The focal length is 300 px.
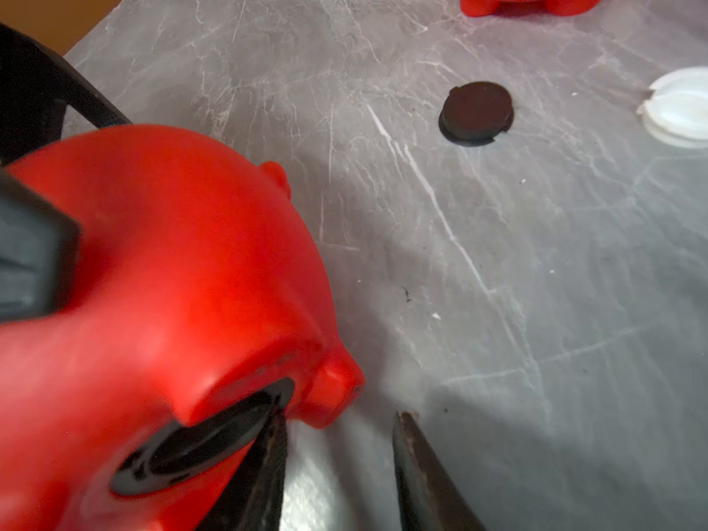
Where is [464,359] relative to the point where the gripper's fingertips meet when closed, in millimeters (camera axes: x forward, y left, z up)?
(20, -46, 16)

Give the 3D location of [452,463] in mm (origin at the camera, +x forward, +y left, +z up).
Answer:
(105, -33, -63)

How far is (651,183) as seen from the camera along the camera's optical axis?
4.85 inches

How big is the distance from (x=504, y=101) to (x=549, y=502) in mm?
152

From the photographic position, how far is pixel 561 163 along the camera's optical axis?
136 millimetres

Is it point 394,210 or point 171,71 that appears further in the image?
point 171,71

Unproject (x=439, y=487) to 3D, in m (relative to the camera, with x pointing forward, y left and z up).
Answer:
(0.066, -0.018, -0.045)

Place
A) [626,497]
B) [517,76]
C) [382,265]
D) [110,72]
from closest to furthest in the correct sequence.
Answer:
[626,497], [382,265], [517,76], [110,72]

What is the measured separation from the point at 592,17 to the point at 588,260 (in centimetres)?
13.4

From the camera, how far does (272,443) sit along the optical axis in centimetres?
7.9

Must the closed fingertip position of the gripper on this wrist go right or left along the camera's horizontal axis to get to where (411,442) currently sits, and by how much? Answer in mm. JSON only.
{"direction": "right", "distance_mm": 19}

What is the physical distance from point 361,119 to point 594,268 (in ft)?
0.44

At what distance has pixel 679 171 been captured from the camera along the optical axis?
12.2 cm

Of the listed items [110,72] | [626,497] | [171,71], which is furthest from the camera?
[110,72]

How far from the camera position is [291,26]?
0.24 meters

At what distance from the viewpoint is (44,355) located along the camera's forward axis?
4.4cm

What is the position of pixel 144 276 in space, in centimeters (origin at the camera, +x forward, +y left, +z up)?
(5.0, 3.7, -0.2)

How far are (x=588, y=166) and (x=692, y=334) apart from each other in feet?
0.22

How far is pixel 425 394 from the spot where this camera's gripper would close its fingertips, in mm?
36

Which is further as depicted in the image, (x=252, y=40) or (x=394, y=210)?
(x=252, y=40)

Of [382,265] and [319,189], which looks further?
[319,189]

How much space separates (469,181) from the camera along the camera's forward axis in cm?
14.4

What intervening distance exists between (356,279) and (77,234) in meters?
0.10

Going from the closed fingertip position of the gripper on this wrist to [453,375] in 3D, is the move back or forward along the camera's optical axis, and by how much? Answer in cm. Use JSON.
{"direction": "forward", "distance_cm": 1.9}

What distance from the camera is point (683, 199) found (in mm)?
118

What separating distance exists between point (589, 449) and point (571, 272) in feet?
0.18

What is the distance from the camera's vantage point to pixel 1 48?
9.9 cm
